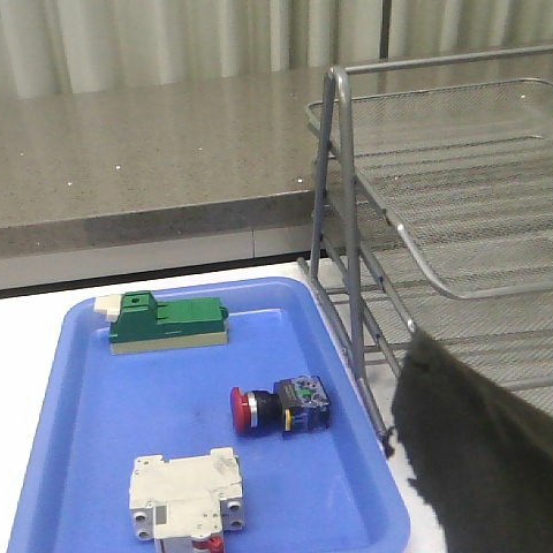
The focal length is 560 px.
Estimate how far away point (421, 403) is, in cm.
9.0
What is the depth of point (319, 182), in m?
0.547
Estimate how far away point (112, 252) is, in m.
0.682
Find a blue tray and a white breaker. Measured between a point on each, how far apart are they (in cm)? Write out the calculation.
Blue tray: at (319, 490), depth ≈ 41.7 cm
White breaker: at (186, 500), depth ≈ 38.0 cm
Gap across the image ≈ 9.8 cm
Depth gap = 41.7 − 38.0 = 3.7 cm
Straight-line distance = √(gap across the image² + depth gap²) = √(9.8² + 3.7²) = 10.5 cm
